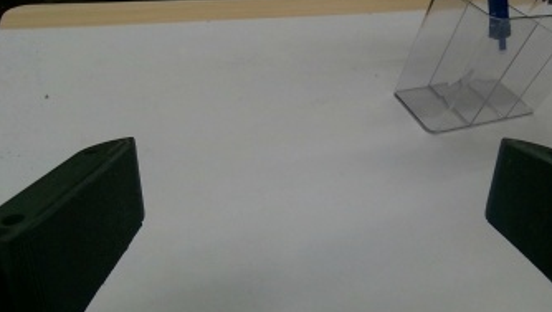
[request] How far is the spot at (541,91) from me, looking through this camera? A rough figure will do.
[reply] Roughly 30 centimeters
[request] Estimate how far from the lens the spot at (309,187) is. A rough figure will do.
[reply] Roughly 24 centimeters
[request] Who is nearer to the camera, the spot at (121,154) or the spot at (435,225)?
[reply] The spot at (121,154)
